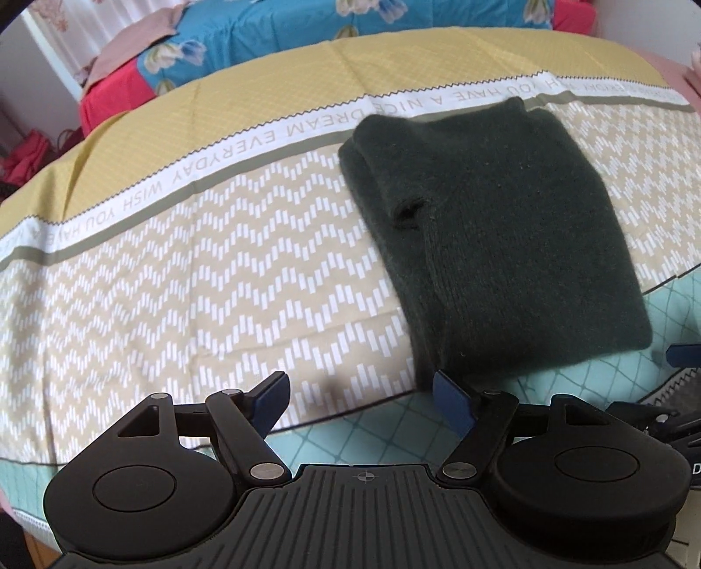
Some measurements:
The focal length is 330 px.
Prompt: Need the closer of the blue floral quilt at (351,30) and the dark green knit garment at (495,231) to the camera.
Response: the dark green knit garment

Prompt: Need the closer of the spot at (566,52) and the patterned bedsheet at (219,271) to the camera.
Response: the patterned bedsheet at (219,271)

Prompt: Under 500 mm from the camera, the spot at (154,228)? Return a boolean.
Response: true

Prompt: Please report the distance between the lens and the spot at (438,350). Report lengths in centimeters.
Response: 18.6 cm

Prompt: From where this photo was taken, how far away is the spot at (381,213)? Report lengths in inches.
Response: 10.1 in

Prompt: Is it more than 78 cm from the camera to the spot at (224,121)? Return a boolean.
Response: false

